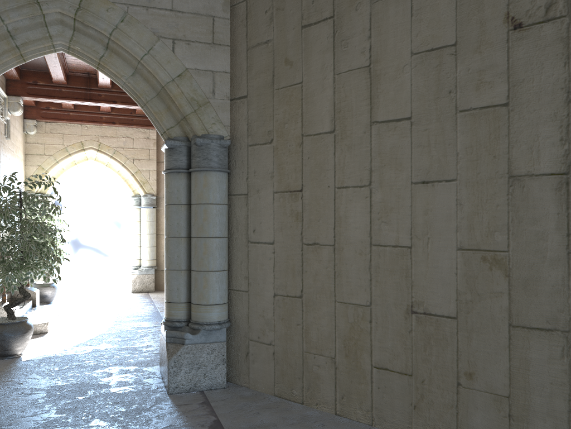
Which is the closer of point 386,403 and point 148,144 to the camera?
point 386,403

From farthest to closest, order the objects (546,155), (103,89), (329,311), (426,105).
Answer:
(103,89) > (329,311) > (426,105) > (546,155)

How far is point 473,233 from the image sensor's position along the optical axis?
2398mm

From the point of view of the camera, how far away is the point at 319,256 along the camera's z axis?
9.95 feet

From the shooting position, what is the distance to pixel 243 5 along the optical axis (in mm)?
3466

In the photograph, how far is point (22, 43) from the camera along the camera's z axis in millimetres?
3175

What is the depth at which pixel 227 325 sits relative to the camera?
3.48m

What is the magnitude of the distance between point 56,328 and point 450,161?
4824 mm

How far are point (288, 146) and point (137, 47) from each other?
120 centimetres

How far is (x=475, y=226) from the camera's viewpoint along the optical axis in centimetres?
239

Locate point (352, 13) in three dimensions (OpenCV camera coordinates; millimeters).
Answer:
(386, -1294, 2859)

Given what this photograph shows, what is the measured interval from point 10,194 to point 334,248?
9.95 feet

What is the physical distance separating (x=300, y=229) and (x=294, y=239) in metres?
0.08

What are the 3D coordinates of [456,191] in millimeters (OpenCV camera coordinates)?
(851, -229, 2451)

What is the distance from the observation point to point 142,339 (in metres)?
5.01

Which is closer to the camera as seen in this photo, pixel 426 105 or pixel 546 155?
pixel 546 155

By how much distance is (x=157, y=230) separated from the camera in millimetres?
9211

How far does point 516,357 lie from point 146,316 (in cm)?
504

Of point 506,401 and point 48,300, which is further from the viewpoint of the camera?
point 48,300

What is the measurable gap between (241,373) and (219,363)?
19 centimetres

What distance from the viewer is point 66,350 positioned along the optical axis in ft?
15.0

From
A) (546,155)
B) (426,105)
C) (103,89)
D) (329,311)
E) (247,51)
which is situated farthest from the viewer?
(103,89)

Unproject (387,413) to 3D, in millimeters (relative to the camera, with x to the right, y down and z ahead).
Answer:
(564, 968, 2721)
